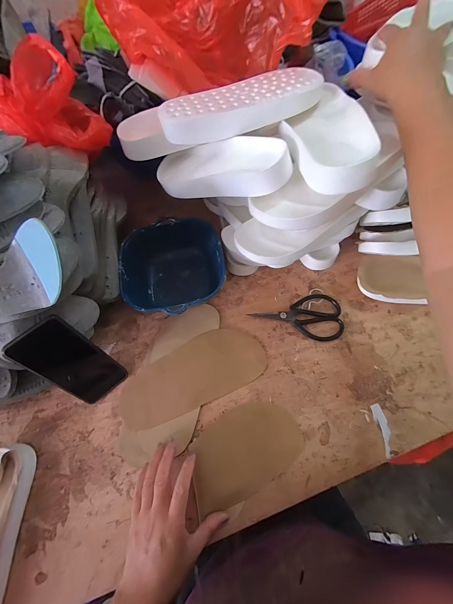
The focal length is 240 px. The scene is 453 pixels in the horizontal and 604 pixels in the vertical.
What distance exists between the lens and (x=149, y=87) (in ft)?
1.334

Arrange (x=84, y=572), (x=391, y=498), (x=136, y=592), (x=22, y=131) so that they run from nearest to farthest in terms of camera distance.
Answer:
(x=136, y=592)
(x=84, y=572)
(x=22, y=131)
(x=391, y=498)

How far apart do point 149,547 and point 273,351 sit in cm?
30.6

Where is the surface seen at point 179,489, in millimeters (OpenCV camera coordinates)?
(-61, 240, 303)

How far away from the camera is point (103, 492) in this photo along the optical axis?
1.176ft

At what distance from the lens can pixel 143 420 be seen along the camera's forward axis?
385 mm

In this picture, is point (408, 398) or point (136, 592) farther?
point (408, 398)

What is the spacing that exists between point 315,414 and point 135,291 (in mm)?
394

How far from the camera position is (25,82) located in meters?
0.359

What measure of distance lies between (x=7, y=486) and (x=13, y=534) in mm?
65

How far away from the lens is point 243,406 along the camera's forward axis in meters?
0.396

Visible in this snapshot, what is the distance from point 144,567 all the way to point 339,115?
59.1cm

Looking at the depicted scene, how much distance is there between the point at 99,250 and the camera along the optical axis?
42.7 centimetres

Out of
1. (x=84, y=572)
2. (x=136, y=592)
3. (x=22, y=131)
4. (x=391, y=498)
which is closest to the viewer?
(x=136, y=592)

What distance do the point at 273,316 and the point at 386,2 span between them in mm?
720

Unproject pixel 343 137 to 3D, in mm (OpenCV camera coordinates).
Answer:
(137, -192, 277)

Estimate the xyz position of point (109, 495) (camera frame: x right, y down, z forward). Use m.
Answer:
(-0.176, 0.292, 0.358)

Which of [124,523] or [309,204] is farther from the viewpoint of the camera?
[124,523]

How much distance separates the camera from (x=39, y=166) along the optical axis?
0.344m

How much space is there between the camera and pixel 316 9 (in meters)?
0.315

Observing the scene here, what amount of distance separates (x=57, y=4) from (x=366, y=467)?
1570mm

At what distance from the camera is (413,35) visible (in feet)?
0.981

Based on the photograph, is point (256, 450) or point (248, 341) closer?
point (256, 450)
